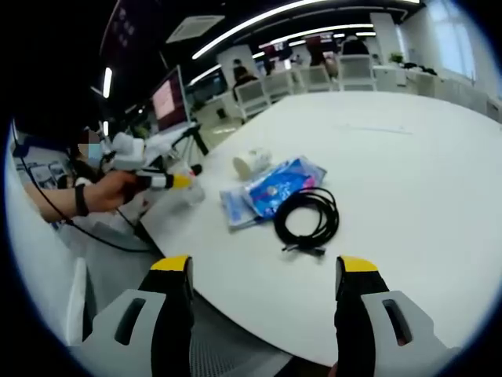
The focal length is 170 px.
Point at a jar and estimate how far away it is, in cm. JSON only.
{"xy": [188, 197], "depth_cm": 39.0}
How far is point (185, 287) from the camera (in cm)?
7.2
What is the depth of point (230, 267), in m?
0.245
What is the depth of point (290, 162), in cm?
35.6
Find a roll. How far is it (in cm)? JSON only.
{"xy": [252, 162], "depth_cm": 38.5}
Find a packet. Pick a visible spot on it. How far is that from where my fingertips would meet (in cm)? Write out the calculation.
Where the fingertips would meet: pixel (271, 252), depth ≈ 12.8 cm
Packet: pixel (274, 186), depth ≈ 32.2 cm
Ahead = object depth - fingertip depth = 32.2 - 12.8 = 19.4 cm
Right of the fingertips ≈ 2.2 cm
Down from the fingertips ≈ -5.2 cm
Distance = √(ahead² + right² + down²) = √(19.4² + 2.2² + (-5.2)²) = 20.2 cm
